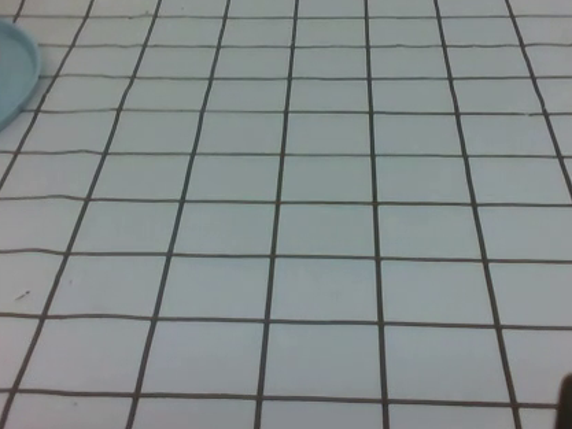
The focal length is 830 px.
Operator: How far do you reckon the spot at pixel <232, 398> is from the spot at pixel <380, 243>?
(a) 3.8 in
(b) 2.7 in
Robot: (a) 3.8 in
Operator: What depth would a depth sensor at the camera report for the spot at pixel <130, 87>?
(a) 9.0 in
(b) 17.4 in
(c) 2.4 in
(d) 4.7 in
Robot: (b) 17.4 in
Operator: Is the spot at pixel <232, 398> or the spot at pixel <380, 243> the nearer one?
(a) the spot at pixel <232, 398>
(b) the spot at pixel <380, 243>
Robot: (a) the spot at pixel <232, 398>
